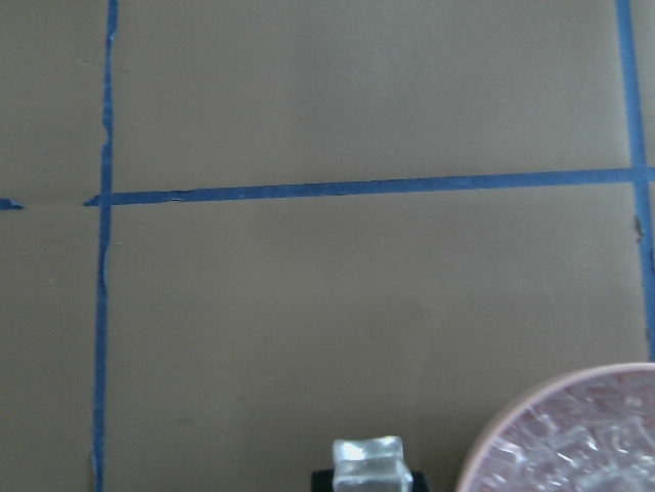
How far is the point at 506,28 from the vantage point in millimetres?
356

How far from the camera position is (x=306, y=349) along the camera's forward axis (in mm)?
353

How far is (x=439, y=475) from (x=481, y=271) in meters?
0.146

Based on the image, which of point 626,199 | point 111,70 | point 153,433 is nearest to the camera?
point 626,199

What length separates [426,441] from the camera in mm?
335

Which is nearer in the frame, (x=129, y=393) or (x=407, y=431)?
(x=407, y=431)

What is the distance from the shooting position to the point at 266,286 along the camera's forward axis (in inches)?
14.21

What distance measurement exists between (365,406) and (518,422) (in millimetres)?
107

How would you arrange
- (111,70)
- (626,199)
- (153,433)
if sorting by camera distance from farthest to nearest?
1. (111,70)
2. (153,433)
3. (626,199)

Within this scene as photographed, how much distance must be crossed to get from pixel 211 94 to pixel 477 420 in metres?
0.319

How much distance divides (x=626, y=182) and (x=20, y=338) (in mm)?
479

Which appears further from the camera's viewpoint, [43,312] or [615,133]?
[43,312]

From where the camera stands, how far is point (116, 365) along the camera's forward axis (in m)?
0.371

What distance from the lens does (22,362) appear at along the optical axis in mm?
381

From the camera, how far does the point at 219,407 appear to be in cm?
35.7

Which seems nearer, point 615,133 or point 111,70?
point 615,133

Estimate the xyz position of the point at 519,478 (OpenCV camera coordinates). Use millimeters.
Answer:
(110, 135, 273)

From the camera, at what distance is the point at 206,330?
364 millimetres

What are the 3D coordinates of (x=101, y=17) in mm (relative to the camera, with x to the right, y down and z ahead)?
(-193, -193, 402)

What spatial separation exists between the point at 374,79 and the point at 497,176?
120 mm

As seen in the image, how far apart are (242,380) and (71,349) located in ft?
0.468

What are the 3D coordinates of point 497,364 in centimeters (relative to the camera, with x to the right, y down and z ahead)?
(11.9, 8.4, 33.4)

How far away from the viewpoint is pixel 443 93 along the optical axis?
357mm
